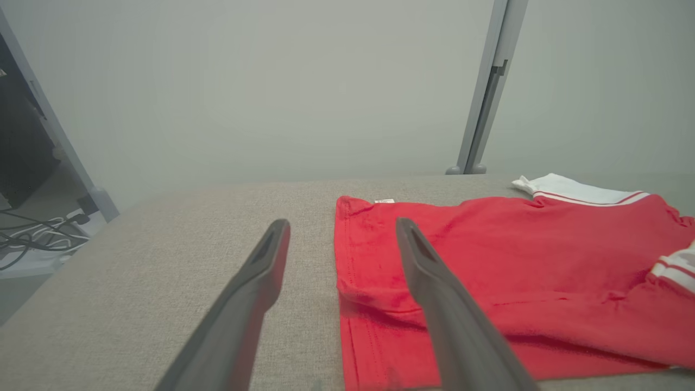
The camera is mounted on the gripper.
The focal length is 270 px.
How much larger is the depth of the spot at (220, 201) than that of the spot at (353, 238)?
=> Around 8.7 centimeters, I think.
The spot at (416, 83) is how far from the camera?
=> It's roughly 59.4 centimeters from the lens.
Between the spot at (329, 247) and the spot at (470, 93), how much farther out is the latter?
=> Roughly 34.3 centimeters farther from the camera.
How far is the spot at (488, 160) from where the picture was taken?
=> The spot at (488, 160) sits about 72.5 centimeters away.
